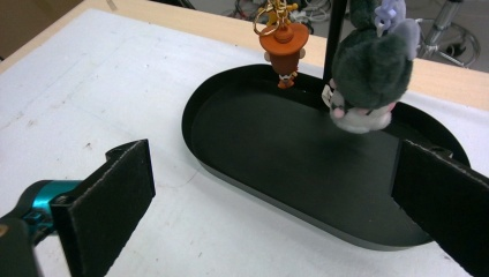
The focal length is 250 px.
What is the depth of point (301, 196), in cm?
25.7
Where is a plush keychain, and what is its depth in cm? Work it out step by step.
Location: (376, 53)
Edges: (336, 53), (409, 76)
Size in the image = sqrt((409 - 336)^2 + (76 - 53)^2) = 77 px
Physical size ≈ 5.8 cm
Distance from the camera = focal length * physical size / size in the image = 250 * 5.8 / 77 = 18.8 cm
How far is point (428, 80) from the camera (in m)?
0.331
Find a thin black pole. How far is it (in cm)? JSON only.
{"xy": [333, 32], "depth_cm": 21.6}
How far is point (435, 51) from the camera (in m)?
0.982
